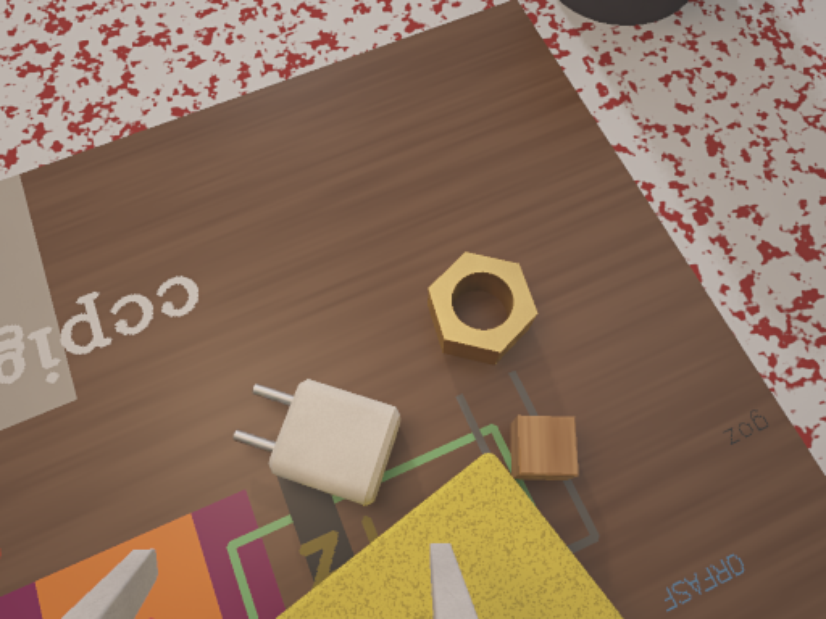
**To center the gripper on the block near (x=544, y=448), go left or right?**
right

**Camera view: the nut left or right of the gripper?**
right

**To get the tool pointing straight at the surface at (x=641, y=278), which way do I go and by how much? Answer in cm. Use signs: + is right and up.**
13.4, 5.9

